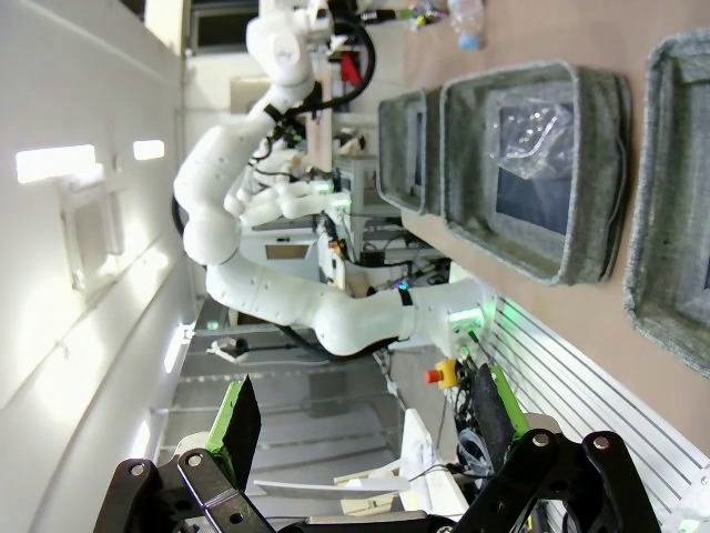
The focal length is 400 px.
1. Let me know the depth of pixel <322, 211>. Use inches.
103.6
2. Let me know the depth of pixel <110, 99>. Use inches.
110.8
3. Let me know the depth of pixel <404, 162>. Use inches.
36.0
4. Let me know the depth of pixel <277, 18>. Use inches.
27.6
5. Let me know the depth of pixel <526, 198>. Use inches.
19.8
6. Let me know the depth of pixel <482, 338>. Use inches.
36.6
